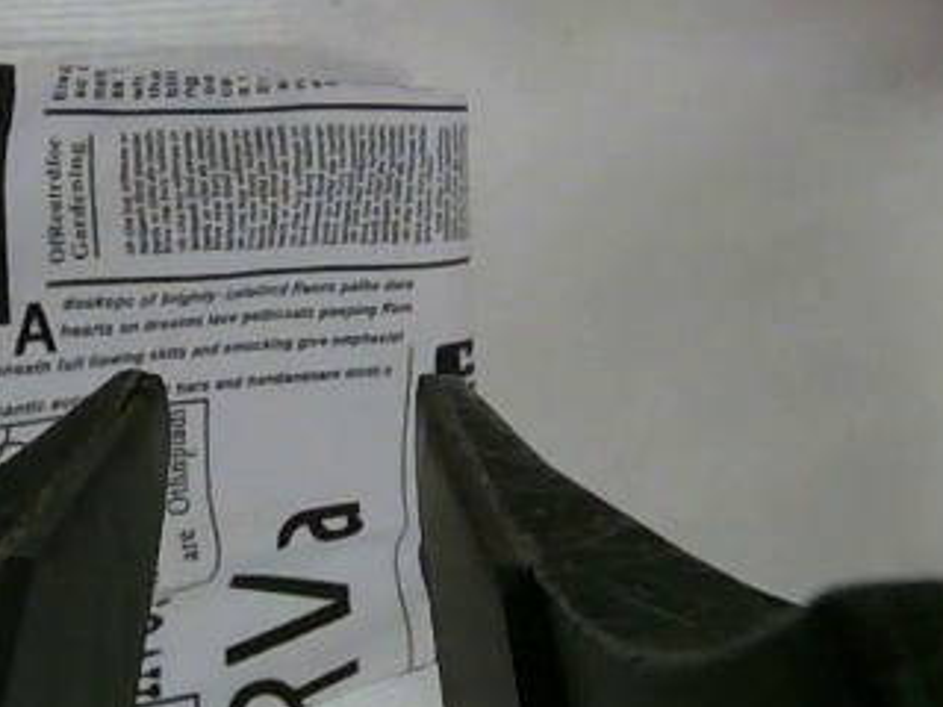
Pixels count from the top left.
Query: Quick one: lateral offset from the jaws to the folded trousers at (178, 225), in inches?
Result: 1.5 inches left
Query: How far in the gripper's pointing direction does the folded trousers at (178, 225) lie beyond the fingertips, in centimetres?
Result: approximately 13.7 centimetres
